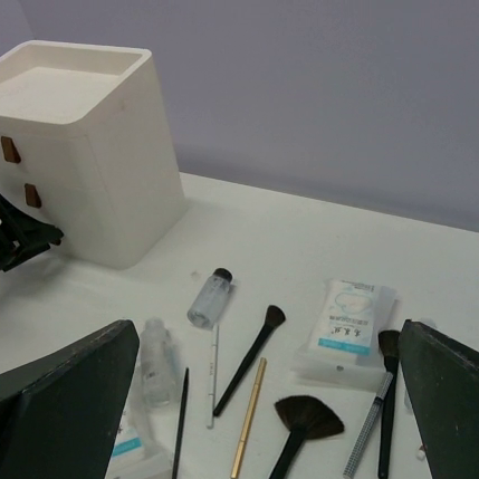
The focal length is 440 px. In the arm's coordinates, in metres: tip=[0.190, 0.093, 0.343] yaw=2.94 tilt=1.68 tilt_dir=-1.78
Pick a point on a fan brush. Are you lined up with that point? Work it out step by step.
Fan brush: at (305, 417)
Going straight down, the gripper lands: below the image
Gap right in the image: about 0.019 m
Gap up in the image: about 0.150 m
Image right, in the arm's axes = (cos(yaw), sin(yaw)) = (cos(2.94), sin(2.94)) = (-0.980, 0.200)
Image up, in the arm's axes = (-sin(yaw), cos(yaw)) = (-0.200, -0.980)
Move = gap right * image right + gap up * image up = 0.019 * (-0.980, 0.200) + 0.150 * (-0.200, -0.980) = (-0.049, -0.143) m
Goal = tip + move = (0.190, 0.093) + (-0.049, -0.143) = (0.141, -0.050) m
Distance to move = sqrt((-0.049)^2 + (-0.143)^2) = 0.151 m
Lined up (within 0.02 m)? 0.151 >= 0.02, so no
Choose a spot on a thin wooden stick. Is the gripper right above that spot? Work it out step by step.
Thin wooden stick: at (250, 419)
Going straight down, the gripper lands: below the image
Gap right in the image: about -0.042 m
Gap up in the image: about 0.152 m
Image right, in the arm's axes = (cos(yaw), sin(yaw)) = (cos(2.94), sin(2.94)) = (-0.980, 0.200)
Image up, in the arm's axes = (-sin(yaw), cos(yaw)) = (-0.200, -0.980)
Move = gap right * image right + gap up * image up = -0.042 * (-0.980, 0.200) + 0.152 * (-0.200, -0.980) = (0.011, -0.157) m
Goal = tip + move = (0.190, 0.093) + (0.011, -0.157) = (0.201, -0.064) m
Distance to move = sqrt(0.011^2 + (-0.157)^2) = 0.157 m
Lined up (within 0.02 m)? 0.157 >= 0.02, so no
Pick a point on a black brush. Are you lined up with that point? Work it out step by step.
Black brush: at (256, 352)
Going straight down, the gripper lands: below the image
Gap right in the image: about -0.037 m
Gap up in the image: about 0.243 m
Image right, in the arm's axes = (cos(yaw), sin(yaw)) = (cos(2.94), sin(2.94)) = (-0.980, 0.200)
Image up, in the arm's axes = (-sin(yaw), cos(yaw)) = (-0.200, -0.980)
Move = gap right * image right + gap up * image up = -0.037 * (-0.980, 0.200) + 0.243 * (-0.200, -0.980) = (-0.012, -0.246) m
Goal = tip + move = (0.190, 0.093) + (-0.012, -0.246) = (0.178, -0.153) m
Distance to move = sqrt((-0.012)^2 + (-0.246)^2) = 0.246 m
Lined up (within 0.02 m)? 0.246 >= 0.02, so no
